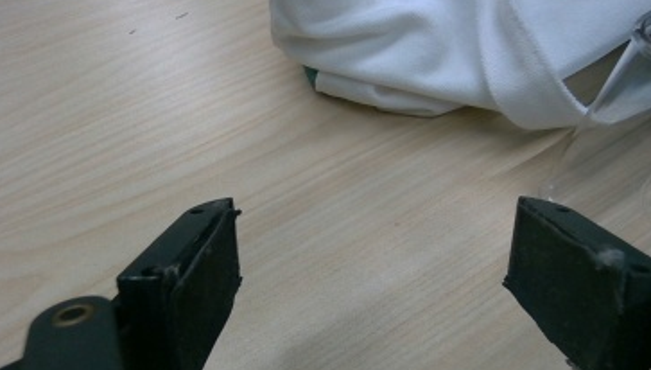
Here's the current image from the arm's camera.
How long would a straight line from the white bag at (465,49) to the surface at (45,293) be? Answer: 7.9 inches
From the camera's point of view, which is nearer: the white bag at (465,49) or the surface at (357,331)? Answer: The surface at (357,331)
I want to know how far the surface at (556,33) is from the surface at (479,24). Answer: 1.3 inches
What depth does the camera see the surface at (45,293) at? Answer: 6.2 inches
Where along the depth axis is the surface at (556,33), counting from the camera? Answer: 6.4 inches
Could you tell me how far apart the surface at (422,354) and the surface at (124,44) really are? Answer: 9.9 inches
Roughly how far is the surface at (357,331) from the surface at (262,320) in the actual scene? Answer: 1.4 inches
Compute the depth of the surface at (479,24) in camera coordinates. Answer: 6.4 inches
